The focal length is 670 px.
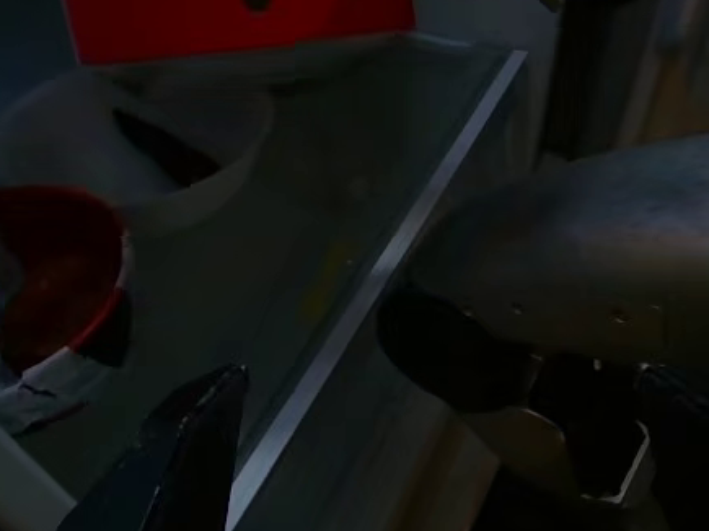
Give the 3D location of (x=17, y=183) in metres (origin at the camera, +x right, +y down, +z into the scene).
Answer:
(-0.206, -0.050, 0.426)

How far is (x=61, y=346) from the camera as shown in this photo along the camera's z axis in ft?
1.086

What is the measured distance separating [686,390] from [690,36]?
44.1cm

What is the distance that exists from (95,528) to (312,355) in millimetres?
298

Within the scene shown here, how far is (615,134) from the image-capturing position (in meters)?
0.532

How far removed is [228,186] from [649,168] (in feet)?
0.848

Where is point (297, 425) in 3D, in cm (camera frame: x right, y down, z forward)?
(-2.9, 8.4, 34.6)

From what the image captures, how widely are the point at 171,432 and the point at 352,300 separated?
0.990 ft

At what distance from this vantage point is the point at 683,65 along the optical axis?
46.3 centimetres

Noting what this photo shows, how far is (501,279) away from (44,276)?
0.789 feet

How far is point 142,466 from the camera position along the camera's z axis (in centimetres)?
7.7

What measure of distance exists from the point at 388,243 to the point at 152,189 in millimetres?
164

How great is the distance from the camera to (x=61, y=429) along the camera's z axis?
13.63 inches

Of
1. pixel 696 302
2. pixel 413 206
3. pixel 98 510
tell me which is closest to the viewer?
pixel 98 510

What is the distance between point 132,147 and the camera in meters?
0.466

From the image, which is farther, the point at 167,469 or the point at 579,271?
the point at 579,271

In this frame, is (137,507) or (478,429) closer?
(137,507)

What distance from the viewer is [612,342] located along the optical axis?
0.240 metres

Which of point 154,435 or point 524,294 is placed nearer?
point 154,435

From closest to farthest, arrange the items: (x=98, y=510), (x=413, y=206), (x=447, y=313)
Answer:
(x=98, y=510) < (x=447, y=313) < (x=413, y=206)

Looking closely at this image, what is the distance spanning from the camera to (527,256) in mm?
257

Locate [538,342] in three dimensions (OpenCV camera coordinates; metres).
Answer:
(0.079, 0.033, 0.275)

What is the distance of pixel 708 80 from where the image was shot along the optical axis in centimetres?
45.6
